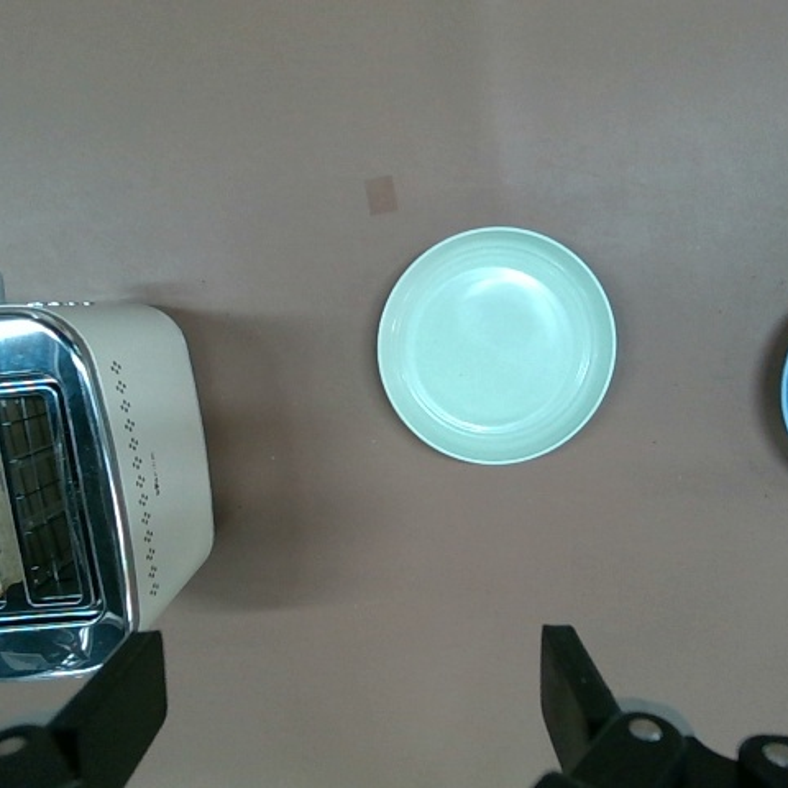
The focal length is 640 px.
For the jaws to reach the round pale mint-green plate at (496, 332), they need to travel 9.4 centimeters right, 8.7 centimeters up and 39.1 centimeters forward.
To land the fingertips on the toaster at (73, 393), translate the gripper 18.9 centimeters left, 4.7 centimeters up and 22.8 centimeters forward.
